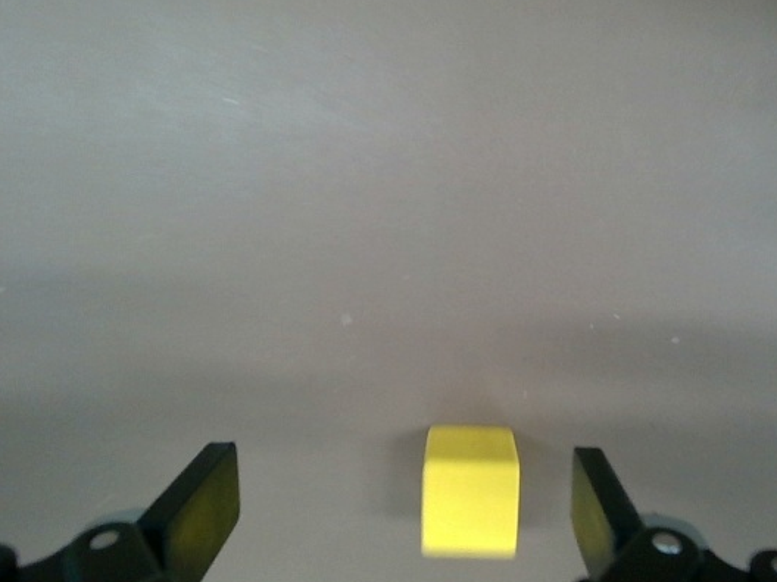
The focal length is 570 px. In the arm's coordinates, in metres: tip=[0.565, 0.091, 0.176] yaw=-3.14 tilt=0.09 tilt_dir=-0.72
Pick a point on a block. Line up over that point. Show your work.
Block: pixel (473, 491)
Where the gripper would land: (446, 338)
Gap right in the image ≈ 0.016 m
Gap up in the image ≈ -0.072 m
Image right, in the arm's axes = (cos(yaw), sin(yaw)) = (cos(-3.14), sin(-3.14)) = (-1.000, -0.002)
Image up, in the arm's axes = (-sin(yaw), cos(yaw)) = (0.002, -1.000)
Move = gap right · image right + gap up · image up = 0.016 · (-1.000, -0.002) + (-0.072) · (0.002, -1.000) = (-0.016, 0.072) m
Target = tip + move = (0.565, 0.091) + (-0.016, 0.072) = (0.549, 0.163) m
Length of the move = √((-0.016)² + 0.072²) = 0.074 m
Already lined up (within 0.02 m)? 0.074 ≥ 0.02, so no
